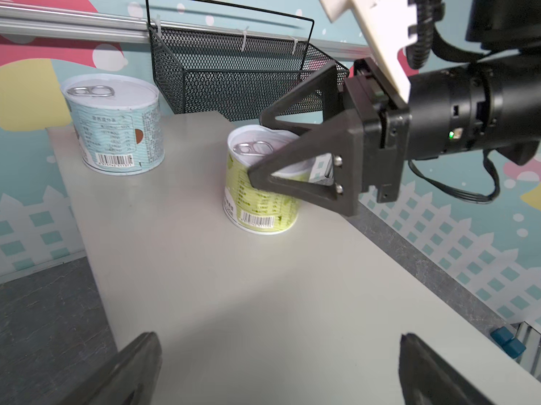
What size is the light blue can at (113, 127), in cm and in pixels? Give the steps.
Actual size ≈ 9.3 cm
Edges: (108, 73), (118, 175)
Size in pixels = sqrt((118 - 108)^2 + (175 - 73)^2) = 102 px
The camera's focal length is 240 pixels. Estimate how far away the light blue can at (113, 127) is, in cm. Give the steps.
Depth = focal length * actual size / size in pixels = 240 * 9.3 / 102 = 21.9 cm
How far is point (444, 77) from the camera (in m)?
0.156
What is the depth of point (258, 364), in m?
0.141
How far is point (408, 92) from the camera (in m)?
0.147
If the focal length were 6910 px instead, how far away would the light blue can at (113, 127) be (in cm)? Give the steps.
Depth = focal length * actual size / size in pixels = 6910 * 9.3 / 102 = 630.0 cm
